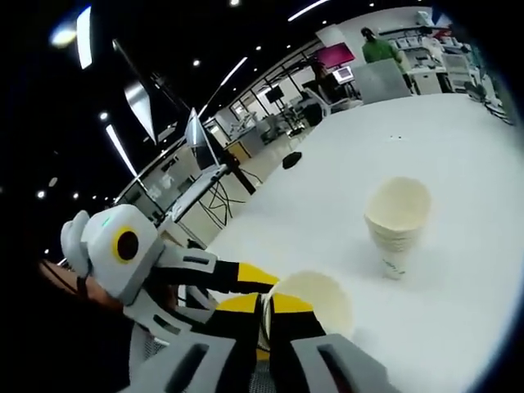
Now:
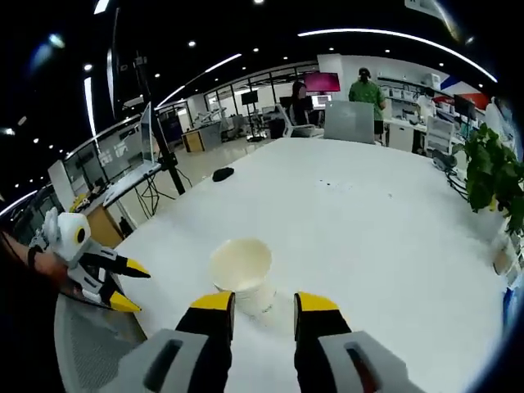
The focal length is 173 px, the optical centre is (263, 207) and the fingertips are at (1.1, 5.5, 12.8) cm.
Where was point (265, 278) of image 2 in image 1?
[425, 220]
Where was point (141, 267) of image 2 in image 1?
[261, 273]
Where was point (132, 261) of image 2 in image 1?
[245, 266]
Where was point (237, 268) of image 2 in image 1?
[398, 211]
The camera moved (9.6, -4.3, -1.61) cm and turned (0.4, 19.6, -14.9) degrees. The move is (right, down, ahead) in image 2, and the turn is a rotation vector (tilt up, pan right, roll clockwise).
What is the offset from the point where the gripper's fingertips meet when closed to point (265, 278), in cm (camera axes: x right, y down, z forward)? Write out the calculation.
In image 1: (425, 220)
Lens distortion: too large to triangulate
Depth by eye ≈ 16.9 cm
Right of the camera ≈ 0.2 cm
Down from the camera ≈ 7.3 cm
From the fingertips = (right, down, depth) - fingertips = (0.2, 7.3, 16.9) - (1.1, 5.5, 12.8) = (-0.9, 1.8, 4.1) cm
Between the fingers? no
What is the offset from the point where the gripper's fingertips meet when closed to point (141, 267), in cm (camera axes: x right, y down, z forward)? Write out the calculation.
In image 1: (261, 273)
Lens distortion: too large to triangulate
Depth by eye ≈ 23.5 cm
Right of the camera ≈ -21.5 cm
Down from the camera ≈ 10.5 cm
From the fingertips = (right, down, depth) - fingertips = (-21.5, 10.5, 23.5) - (1.1, 5.5, 12.8) = (-22.6, 5.0, 10.7) cm
Between the fingers? no
